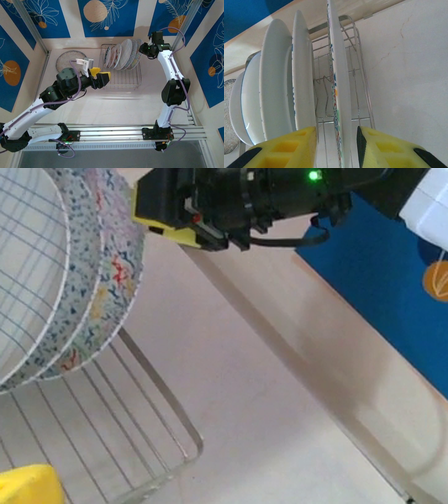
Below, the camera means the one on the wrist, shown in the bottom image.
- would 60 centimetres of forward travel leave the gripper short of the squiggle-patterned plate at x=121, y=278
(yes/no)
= No
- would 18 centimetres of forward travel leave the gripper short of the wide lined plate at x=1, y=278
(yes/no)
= Yes
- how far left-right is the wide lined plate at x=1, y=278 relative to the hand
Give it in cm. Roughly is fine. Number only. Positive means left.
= 25
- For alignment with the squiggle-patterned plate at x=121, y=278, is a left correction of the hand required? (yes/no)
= Yes
